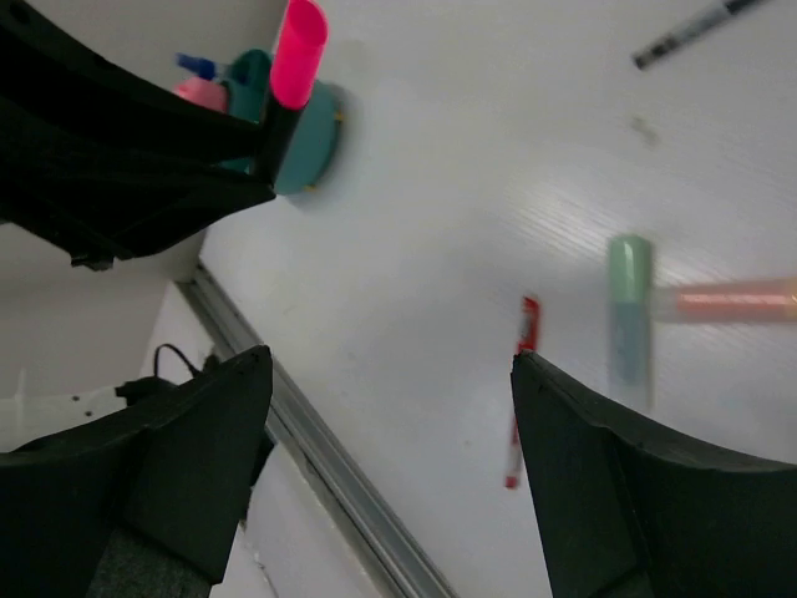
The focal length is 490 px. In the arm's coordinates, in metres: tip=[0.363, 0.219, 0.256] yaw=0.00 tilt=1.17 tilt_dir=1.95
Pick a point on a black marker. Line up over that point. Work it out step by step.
Black marker: pixel (681, 36)
Going straight down, the gripper lands at: (635, 367)
Error right in the image ≈ 0.045 m
Error up in the image ≈ 0.217 m
Image right, in the arm's axes = (cos(yaw), sin(yaw)) = (cos(0.00), sin(0.00)) = (1.000, 0.000)
Image up, in the arm's axes = (-sin(yaw), cos(yaw)) = (0.000, 1.000)
Move = error right × image right + error up × image up = 0.045 × (1.000, 0.000) + 0.217 × (0.000, 1.000) = (0.045, 0.217) m
New position = tip + move = (0.363, 0.219) + (0.045, 0.217) = (0.408, 0.436) m
Distance to move = √(0.045² + 0.217²) = 0.222 m
Lined up before moving (within 0.02 m)? 0.222 ≥ 0.02, so no
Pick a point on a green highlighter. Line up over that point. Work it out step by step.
Green highlighter: pixel (629, 249)
Going straight down, the gripper lands at: (635, 367)
Error right in the image ≈ 0.003 m
Error up in the image ≈ 0.077 m
Image right, in the arm's axes = (cos(yaw), sin(yaw)) = (cos(0.00), sin(0.00)) = (1.000, 0.000)
Image up, in the arm's axes = (-sin(yaw), cos(yaw)) = (0.000, 1.000)
Move = error right × image right + error up × image up = 0.003 × (1.000, 0.000) + 0.077 × (0.000, 1.000) = (0.003, 0.077) m
New position = tip + move = (0.363, 0.219) + (0.003, 0.077) = (0.366, 0.296) m
Distance to move = √(0.003² + 0.077²) = 0.077 m
Lined up before moving (within 0.02 m)? 0.077 ≥ 0.02, so no
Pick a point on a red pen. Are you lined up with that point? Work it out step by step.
Red pen: pixel (529, 329)
Going straight down, the gripper lands at: (635, 367)
Error right in the image ≈ -0.078 m
Error up in the image ≈ 0.029 m
Image right, in the arm's axes = (cos(yaw), sin(yaw)) = (cos(0.00), sin(0.00)) = (1.000, 0.000)
Image up, in the arm's axes = (-sin(yaw), cos(yaw)) = (0.000, 1.000)
Move = error right × image right + error up × image up = -0.078 × (1.000, 0.000) + 0.029 × (0.000, 1.000) = (-0.078, 0.029) m
New position = tip + move = (0.363, 0.219) + (-0.078, 0.029) = (0.285, 0.248) m
Distance to move = √((-0.078)² + 0.029²) = 0.083 m
Lined up (within 0.02 m)? 0.083 ≥ 0.02, so no
